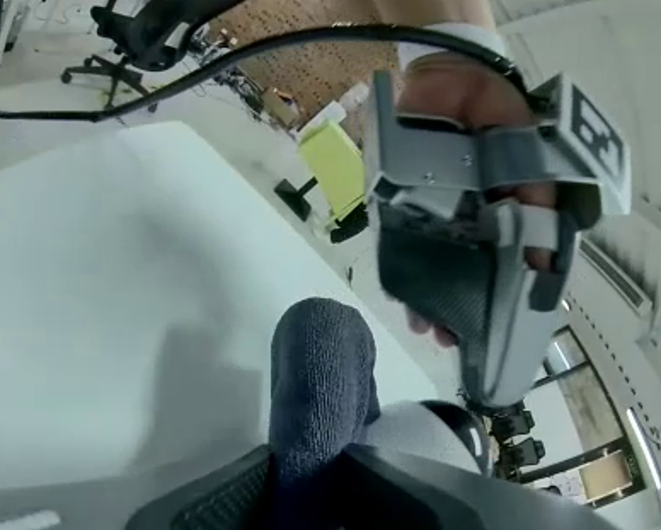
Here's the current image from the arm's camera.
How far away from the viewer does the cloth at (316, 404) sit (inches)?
3 inches
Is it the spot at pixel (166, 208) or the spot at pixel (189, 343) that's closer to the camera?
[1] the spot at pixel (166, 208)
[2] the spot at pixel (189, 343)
[2]
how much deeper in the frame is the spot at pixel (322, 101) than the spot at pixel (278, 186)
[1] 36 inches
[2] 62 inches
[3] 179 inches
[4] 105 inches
[2]
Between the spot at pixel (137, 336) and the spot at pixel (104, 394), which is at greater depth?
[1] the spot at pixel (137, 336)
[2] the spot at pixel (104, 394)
[1]
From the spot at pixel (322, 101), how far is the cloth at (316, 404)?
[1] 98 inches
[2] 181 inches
[2]
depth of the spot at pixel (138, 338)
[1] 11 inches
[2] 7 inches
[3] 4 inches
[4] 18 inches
[3]
